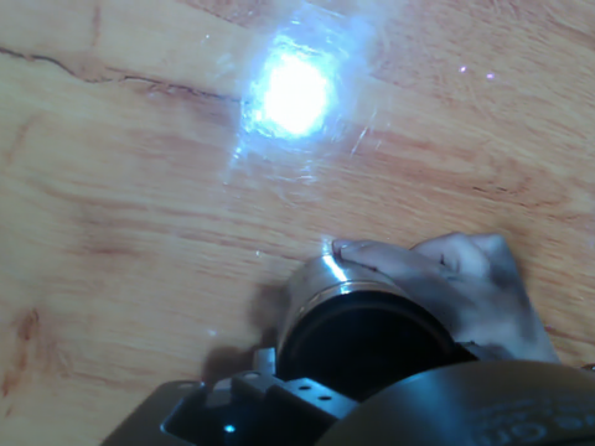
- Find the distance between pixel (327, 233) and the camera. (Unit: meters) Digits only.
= 0.302
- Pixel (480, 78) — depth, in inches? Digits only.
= 11.8
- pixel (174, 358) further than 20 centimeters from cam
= Yes
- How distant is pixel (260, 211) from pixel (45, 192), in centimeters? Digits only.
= 11.7
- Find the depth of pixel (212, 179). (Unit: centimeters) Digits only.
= 29.9
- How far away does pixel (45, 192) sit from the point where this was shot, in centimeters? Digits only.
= 29.7
